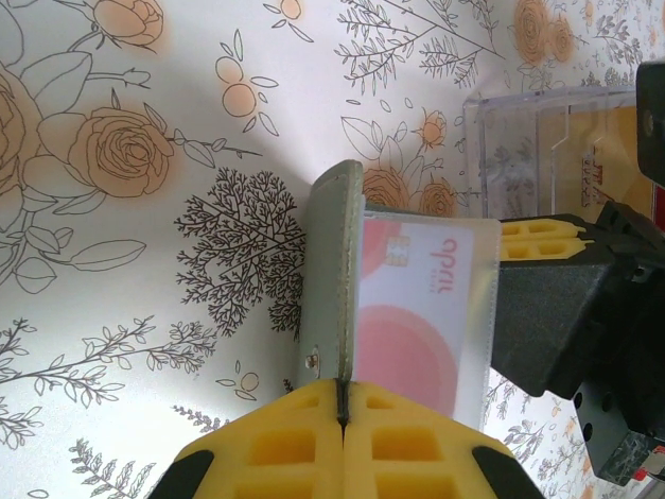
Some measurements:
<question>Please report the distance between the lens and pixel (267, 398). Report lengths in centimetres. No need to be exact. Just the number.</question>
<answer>16</answer>
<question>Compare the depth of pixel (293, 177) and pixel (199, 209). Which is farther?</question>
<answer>pixel (293, 177)</answer>
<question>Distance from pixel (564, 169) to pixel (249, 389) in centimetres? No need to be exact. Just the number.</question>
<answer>20</answer>
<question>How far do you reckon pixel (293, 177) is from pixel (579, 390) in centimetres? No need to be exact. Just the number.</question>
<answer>14</answer>
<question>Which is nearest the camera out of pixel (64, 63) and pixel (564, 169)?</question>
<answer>pixel (64, 63)</answer>
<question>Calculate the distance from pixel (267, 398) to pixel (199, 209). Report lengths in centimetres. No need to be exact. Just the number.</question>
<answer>8</answer>
